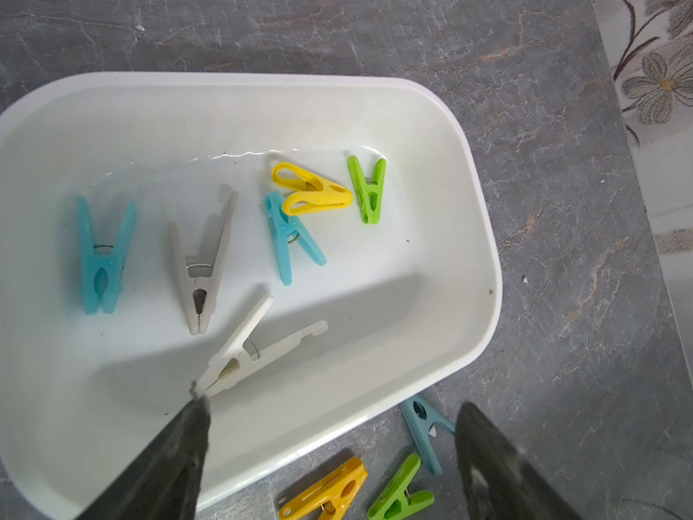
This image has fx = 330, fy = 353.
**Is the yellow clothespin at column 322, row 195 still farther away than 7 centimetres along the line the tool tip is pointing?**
Yes

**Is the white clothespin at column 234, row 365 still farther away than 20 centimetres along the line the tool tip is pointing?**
No

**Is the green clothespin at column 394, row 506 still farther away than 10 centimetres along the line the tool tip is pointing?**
No

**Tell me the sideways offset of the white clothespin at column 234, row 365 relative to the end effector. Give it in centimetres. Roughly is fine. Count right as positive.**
-5

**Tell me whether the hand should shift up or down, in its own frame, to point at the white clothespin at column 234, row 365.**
down

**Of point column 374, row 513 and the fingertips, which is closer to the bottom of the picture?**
Point column 374, row 513

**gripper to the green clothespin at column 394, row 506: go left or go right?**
right

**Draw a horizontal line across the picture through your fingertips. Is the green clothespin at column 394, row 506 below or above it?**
Below

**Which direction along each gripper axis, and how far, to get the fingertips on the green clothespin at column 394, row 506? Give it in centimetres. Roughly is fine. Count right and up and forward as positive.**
[4, -17, 5]

